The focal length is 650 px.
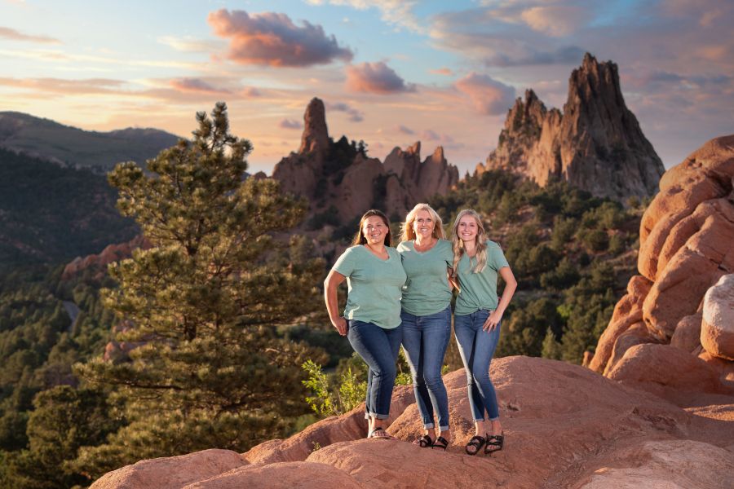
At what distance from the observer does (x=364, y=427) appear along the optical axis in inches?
287

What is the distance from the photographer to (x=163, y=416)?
54.7ft

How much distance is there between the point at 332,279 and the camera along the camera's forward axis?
5754mm

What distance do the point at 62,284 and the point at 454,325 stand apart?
83.3 metres

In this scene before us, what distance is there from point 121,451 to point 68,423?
1086 centimetres

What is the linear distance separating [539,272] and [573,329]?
65.8 feet

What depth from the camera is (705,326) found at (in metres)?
11.1

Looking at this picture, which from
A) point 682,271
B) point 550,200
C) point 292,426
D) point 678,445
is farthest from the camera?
point 550,200

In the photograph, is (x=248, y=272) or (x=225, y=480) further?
(x=248, y=272)

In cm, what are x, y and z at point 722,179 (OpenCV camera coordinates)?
(796, -145, 1468)

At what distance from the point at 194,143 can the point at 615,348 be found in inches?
540

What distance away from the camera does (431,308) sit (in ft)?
18.7

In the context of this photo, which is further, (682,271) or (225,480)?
(682,271)

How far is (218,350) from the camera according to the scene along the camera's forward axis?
661 inches

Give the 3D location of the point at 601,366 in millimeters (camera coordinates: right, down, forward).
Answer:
(5065, 2634, 14148)

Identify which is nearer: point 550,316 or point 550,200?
point 550,316

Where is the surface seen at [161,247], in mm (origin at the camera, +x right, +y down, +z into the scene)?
(-5574, 78, 17797)

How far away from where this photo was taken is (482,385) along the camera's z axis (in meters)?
5.72

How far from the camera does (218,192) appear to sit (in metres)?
19.9

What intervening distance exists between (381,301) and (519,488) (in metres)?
1.87

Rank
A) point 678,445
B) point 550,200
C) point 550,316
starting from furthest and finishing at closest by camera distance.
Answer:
point 550,200 > point 550,316 > point 678,445

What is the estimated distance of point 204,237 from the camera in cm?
1906

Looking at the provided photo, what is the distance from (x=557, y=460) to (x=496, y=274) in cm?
171
